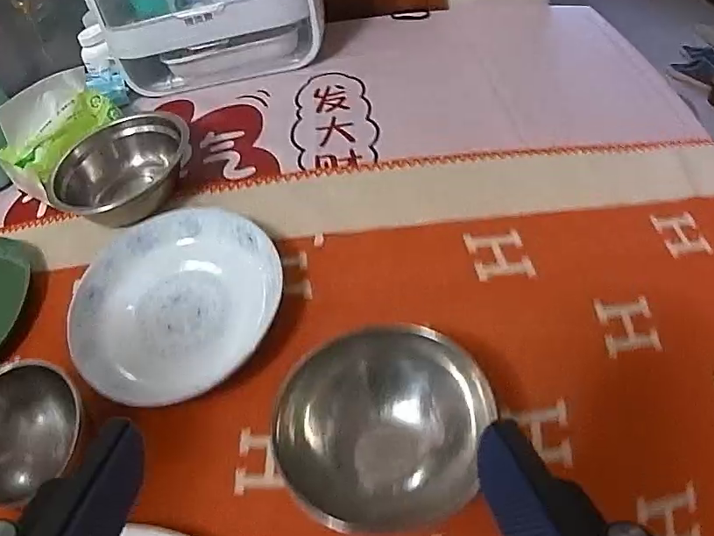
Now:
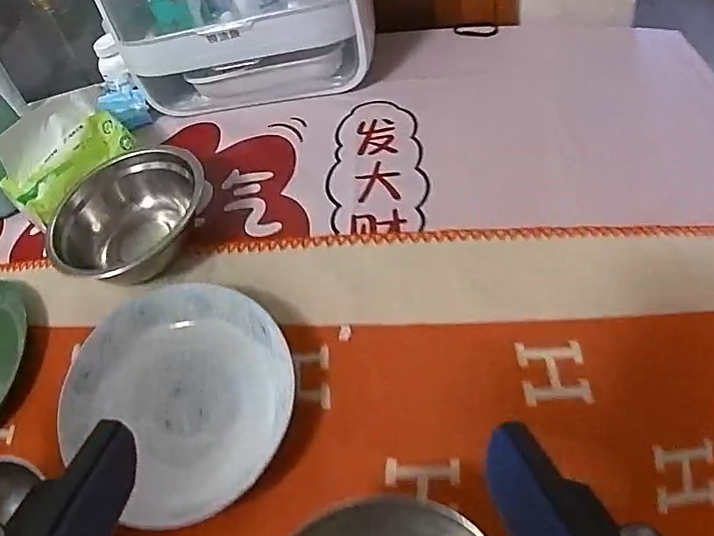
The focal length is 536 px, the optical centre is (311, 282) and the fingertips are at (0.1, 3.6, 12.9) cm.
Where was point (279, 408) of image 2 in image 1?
[268, 300]
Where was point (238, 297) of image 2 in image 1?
[227, 216]
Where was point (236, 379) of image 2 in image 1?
[228, 283]
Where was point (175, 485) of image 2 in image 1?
[180, 373]
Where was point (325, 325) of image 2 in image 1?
[301, 237]
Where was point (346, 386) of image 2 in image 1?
[323, 279]
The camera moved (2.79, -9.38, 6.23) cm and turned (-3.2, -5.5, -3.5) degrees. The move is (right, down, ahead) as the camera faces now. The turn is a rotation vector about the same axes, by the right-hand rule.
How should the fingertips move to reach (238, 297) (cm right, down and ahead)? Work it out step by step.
Match in image 1: (227, 216)
Lens distortion: small
Corrected for the turn = (227, 216) rotated by (3.2, 5.5, 3.5) degrees = (284, 183)
Disparity in y = 183 - 297 = -114 px
Pixels from centre = 183 - 282 = -99 px
Depth = (focal length * move down - pixels from centre * move ahead) / disparity = (536 * (-9.38) - (-99) * 6.23) / (-114) = (-5027.68 - (-616.77)) / (-114) = -4410.91 / (-114) = 38.7 cm
Right of the camera = (x - centre x) * depth / focal length = (238 - 311) * 38.7 / 536 = -5.3 cm
Down from the camera = (y - centre y) * depth / focal length = (297 - 282) * 38.7 / 536 = 1.1 cm
Offset = (right, down, depth) - fingertips = (-5.3, 1.1, 38.7) - (0.1, 3.6, 12.9) = (-5.4, -2.5, 25.8) cm
Between the fingers? no
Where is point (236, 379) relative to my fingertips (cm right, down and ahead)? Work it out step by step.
Match in image 1: (228, 283)
Lens distortion: small
Corrected for the turn = (228, 283) rotated by (3.2, 5.5, 3.5) degrees = (281, 250)
Disparity in y = 250 - 379 = -129 px
Pixels from centre = 250 - 282 = -32 px
Depth = (focal length * move down - pixels from centre * move ahead) / disparity = (536 * (-9.38) - (-32) * 6.23) / (-129) = (-5027.68 - (-199.36)) / (-129) = -4828.32 / (-129) = 37.4 cm
Right of the camera = (x - centre x) * depth / focal length = (236 - 311) * 37.4 / 536 = -5.2 cm
Down from the camera = (y - centre y) * depth / focal length = (379 - 282) * 37.4 / 536 = 6.8 cm
Offset = (right, down, depth) - fingertips = (-5.2, 6.8, 37.4) - (0.1, 3.6, 12.9) = (-5.3, 3.2, 24.5) cm
Between the fingers? no
